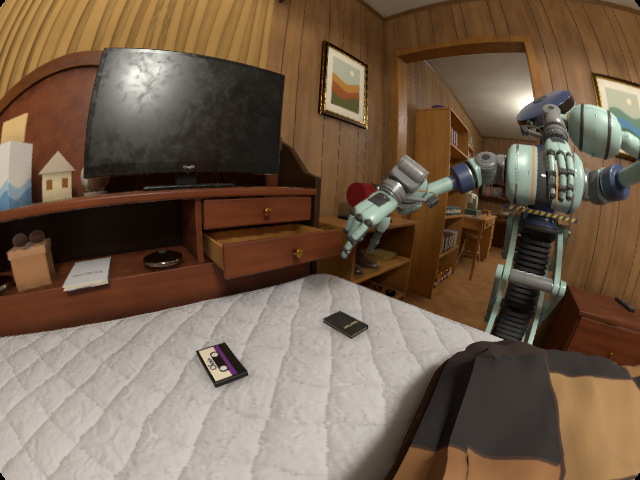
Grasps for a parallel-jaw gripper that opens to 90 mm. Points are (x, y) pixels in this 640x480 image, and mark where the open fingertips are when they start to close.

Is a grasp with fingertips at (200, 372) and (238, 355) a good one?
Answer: Yes

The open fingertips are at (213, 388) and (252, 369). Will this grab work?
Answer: No

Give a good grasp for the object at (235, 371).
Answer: [[199, 371], [241, 357]]

